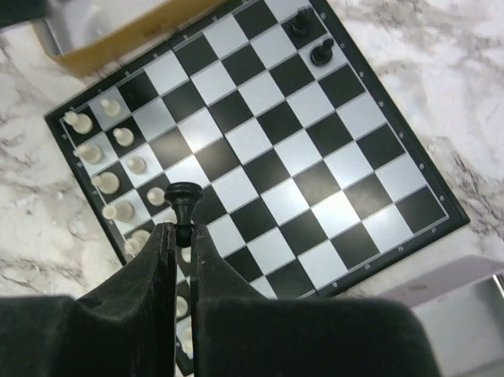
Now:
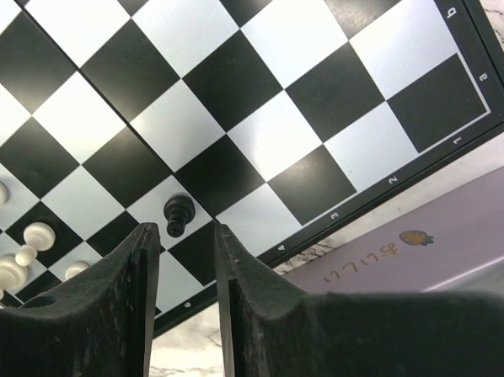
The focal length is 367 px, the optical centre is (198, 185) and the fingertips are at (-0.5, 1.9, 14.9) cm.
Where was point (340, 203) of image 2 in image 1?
[371, 258]
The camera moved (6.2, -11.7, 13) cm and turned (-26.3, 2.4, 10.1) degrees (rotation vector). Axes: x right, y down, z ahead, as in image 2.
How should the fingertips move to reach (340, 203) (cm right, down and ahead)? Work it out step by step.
Match in image 1: (371, 258)
Lens distortion: small
Corrected for the turn = (371, 258) rotated by (26.3, -2.4, -10.1) degrees = (353, 56)
Shift in y = 56 − 203 = -147 px
Pixels from centre = 56 − 185 = -129 px
Depth = (focal length × move down − pixels from centre × move ahead) ÷ shift = (367 × (-11.7) − (-129) × 13) ÷ (-147) = (-4293.9 − (-1677)) ÷ (-147) = -2616.9 ÷ (-147) = 17.8 cm
Right of the camera = (x − centre x) × depth ÷ focal length = (340 − 198) × 17.8 ÷ 367 = 6.9 cm
Down from the camera = (y − centre y) × depth ÷ focal length = (203 − 185) × 17.8 ÷ 367 = 0.9 cm
From the fingertips = (right, down, depth) − fingertips = (6.9, 0.9, 17.8) − (-0.5, 1.9, 14.9) = (7.4, -1.0, 2.9) cm
Between the fingers? no
